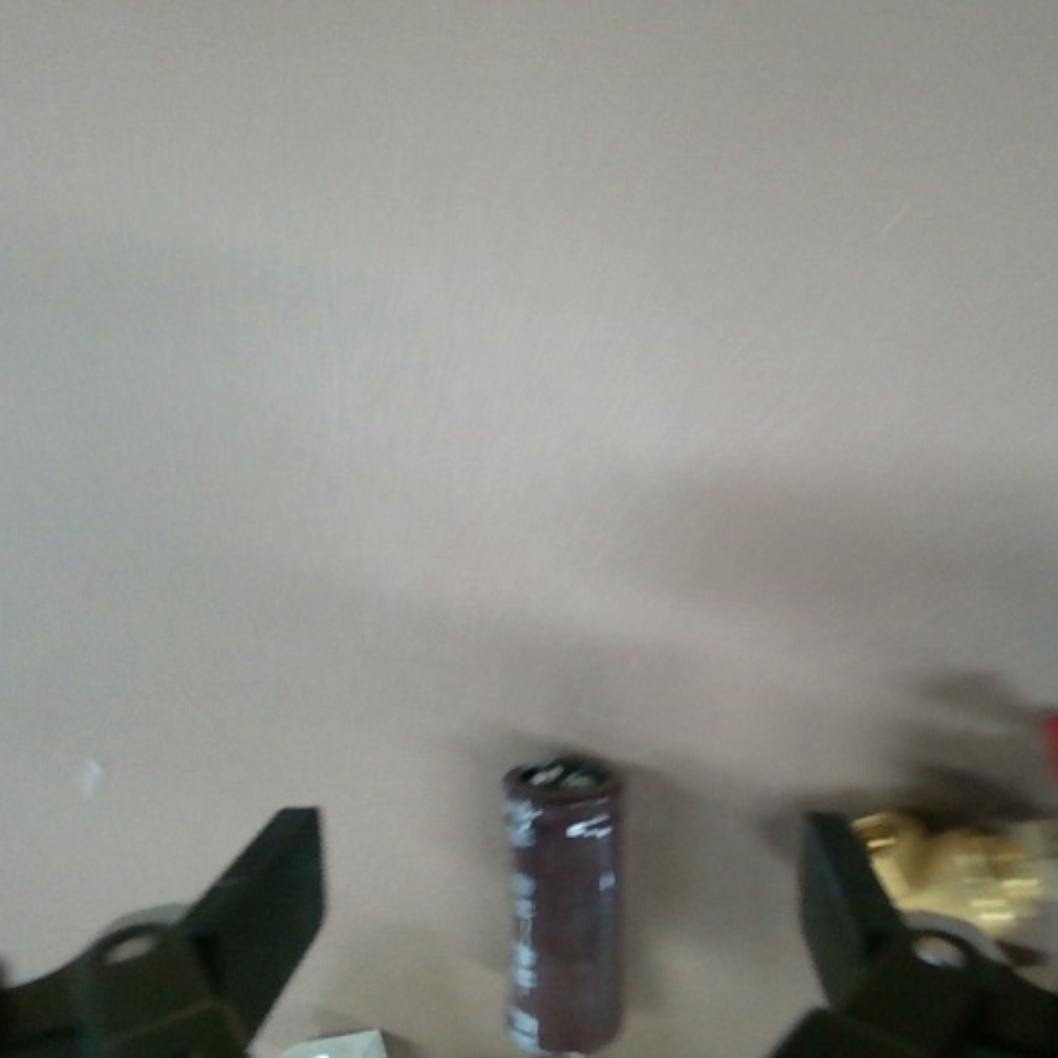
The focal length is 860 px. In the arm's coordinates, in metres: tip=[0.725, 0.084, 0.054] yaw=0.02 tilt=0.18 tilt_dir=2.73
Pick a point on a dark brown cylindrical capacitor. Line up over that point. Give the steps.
Dark brown cylindrical capacitor: at (567, 799)
Spot straight below the gripper: (590, 812)
Offset right in the picture ≈ -0.005 m
Offset up in the picture ≈ 0.002 m
Picture right, in the arm's axes = (cos(yaw), sin(yaw)) = (cos(0.02), sin(0.02)) = (1.000, 0.020)
Picture up, in the arm's axes = (-sin(yaw), cos(yaw)) = (-0.020, 1.000)
Move = offset right × picture right + offset up × picture up = -0.005 × (1.000, 0.020) + 0.002 × (-0.020, 1.000) = (-0.005, 0.002) m
Goal = tip + move = (0.725, 0.084) + (-0.005, 0.002) = (0.720, 0.086) m
Length of the move = √((-0.005)² + 0.002²) = 0.005 m
Lined up to begin with (within 0.02 m)? 0.005 < 0.02, so yes
